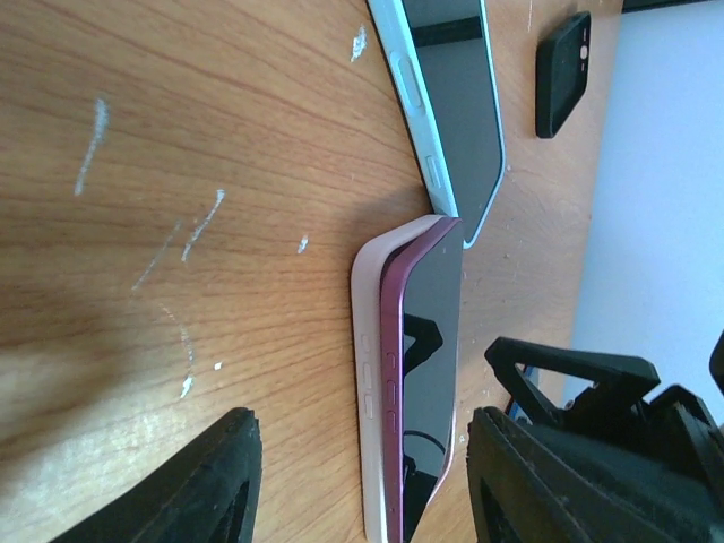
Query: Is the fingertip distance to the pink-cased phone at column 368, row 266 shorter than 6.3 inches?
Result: yep
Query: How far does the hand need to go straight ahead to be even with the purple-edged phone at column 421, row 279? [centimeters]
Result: 7.0 centimeters
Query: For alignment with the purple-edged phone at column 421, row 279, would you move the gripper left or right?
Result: right
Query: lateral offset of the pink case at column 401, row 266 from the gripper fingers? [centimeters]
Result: right: 1.2 centimeters
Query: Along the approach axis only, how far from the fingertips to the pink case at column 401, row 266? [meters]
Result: 0.064 meters
